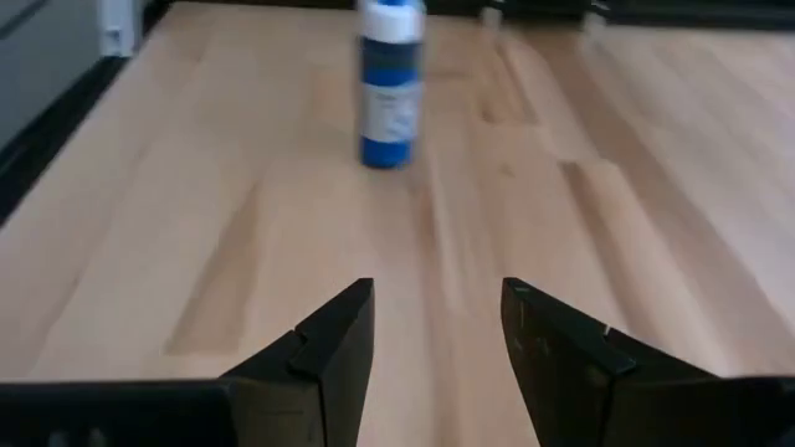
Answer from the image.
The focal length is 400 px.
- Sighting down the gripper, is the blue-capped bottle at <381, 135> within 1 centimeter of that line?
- Nope
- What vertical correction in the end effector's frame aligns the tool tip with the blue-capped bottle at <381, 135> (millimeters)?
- It's 22 millimeters up.
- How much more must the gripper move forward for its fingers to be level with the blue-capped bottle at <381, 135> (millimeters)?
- Looks like 141 millimeters.
